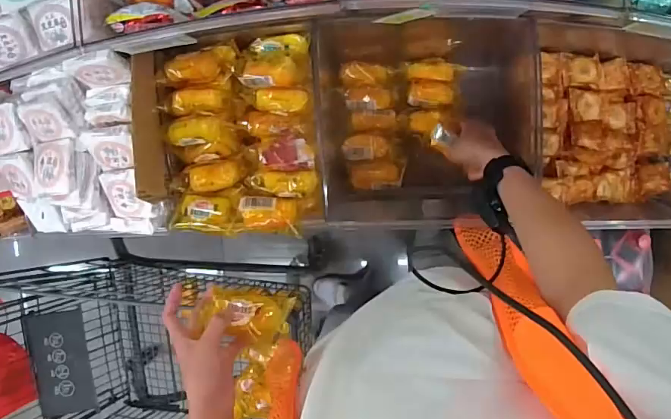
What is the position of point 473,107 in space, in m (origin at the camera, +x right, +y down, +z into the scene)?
(0.291, -0.219, 0.947)

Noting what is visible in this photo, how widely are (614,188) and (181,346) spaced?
0.679 metres

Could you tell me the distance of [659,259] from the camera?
0.860 meters

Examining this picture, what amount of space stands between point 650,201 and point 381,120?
0.520m

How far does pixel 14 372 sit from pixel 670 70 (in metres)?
1.401

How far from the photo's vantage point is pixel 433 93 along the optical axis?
75.6cm

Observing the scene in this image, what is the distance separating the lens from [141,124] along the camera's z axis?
58.4 cm

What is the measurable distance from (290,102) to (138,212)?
0.920ft

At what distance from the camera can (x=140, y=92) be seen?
0.582m

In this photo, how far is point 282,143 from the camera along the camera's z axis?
63.3 cm

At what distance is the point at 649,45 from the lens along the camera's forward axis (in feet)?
2.115

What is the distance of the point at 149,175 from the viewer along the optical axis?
61.0cm

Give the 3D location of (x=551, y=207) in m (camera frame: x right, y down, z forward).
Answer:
(0.232, -0.004, 0.465)

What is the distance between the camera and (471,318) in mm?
444

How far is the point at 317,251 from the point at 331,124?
628mm

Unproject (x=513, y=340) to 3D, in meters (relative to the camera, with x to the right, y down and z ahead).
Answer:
(0.159, 0.115, 0.385)

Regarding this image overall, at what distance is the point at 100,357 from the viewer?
1.003 meters
